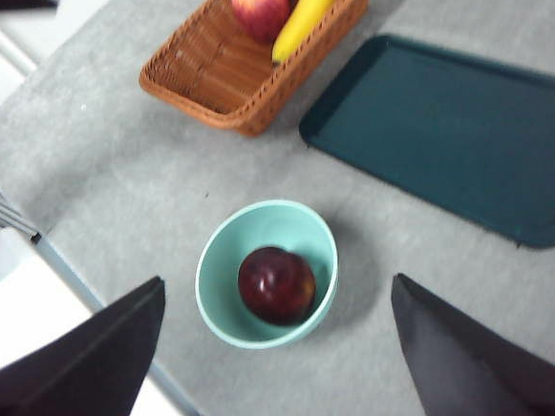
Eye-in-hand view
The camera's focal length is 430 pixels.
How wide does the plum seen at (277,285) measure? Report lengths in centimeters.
It measures about 6.1 centimeters.
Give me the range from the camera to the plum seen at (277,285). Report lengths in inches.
That's 12.6 inches.
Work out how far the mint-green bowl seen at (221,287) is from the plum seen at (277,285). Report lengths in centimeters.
About 6.5 centimeters, straight-line.
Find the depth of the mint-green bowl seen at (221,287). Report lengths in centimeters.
Maybe 36.2 centimeters.
